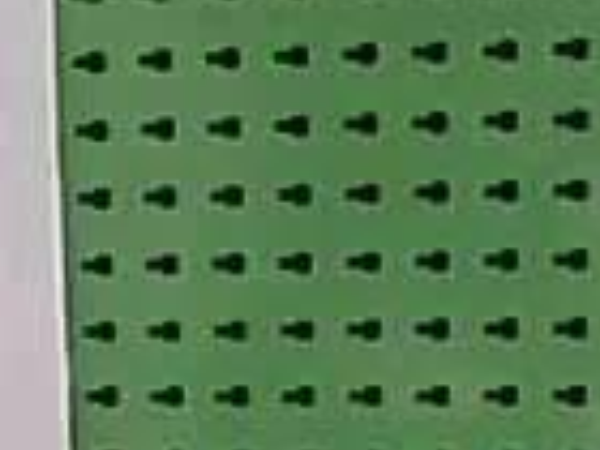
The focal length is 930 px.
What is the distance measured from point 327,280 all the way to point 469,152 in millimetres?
137

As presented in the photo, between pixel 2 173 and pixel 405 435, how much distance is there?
348 mm

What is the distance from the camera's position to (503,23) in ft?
2.151

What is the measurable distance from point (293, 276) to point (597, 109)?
0.247 metres

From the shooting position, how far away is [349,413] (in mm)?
676

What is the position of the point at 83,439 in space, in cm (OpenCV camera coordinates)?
(-16.3, 16.3, 69.9)

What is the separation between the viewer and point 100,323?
2.301 ft

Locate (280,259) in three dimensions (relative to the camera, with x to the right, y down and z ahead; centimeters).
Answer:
(-1.3, 2.6, 68.1)

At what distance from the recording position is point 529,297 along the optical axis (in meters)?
0.657

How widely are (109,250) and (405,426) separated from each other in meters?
0.254

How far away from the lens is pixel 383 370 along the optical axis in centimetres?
67.2

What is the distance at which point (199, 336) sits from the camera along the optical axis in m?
0.688

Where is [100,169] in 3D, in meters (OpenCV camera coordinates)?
(-0.145, -0.040, 0.694)

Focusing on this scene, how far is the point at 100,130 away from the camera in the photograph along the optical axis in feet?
2.300

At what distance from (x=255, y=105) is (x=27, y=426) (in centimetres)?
28.4

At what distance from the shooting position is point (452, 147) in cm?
66.2

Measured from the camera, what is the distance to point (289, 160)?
2.220 feet

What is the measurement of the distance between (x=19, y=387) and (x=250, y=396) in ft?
0.546
